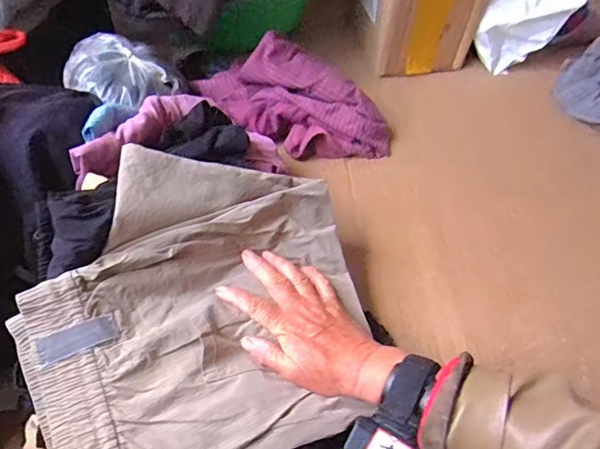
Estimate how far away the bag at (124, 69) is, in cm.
63.5
